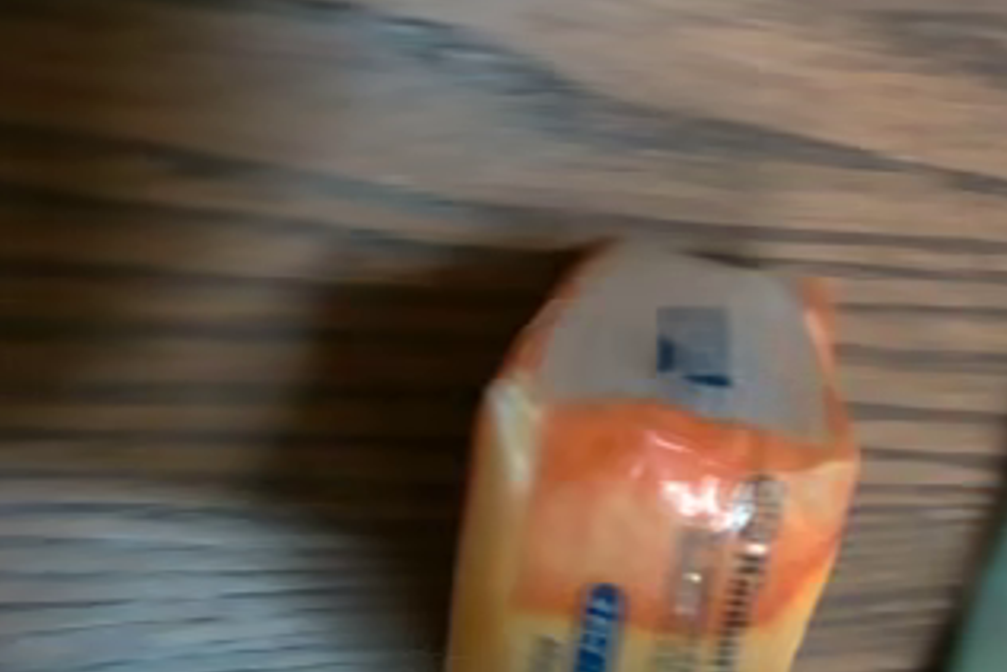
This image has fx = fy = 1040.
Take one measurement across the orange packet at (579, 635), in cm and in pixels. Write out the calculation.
Actual size ~ 2.4 cm
Edge pixels: (452, 617), (789, 667)
Apparent size = sqrt((789 - 452)**2 + (667 - 617)**2) = 341 px
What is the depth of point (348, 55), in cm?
9.4
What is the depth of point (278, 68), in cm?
9.3
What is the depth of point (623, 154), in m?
0.11
